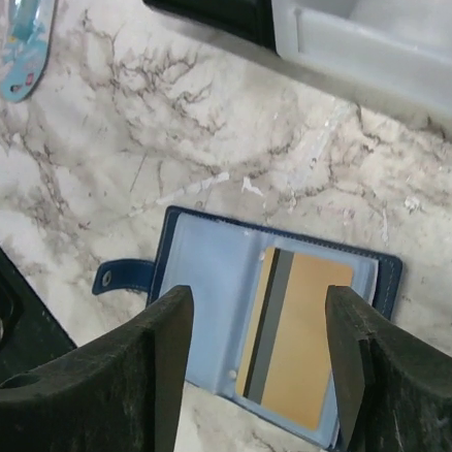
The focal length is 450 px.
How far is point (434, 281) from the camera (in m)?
0.212
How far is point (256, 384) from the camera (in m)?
0.244
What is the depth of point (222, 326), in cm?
25.8
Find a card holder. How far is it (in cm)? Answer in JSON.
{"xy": [257, 331], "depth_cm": 24.7}
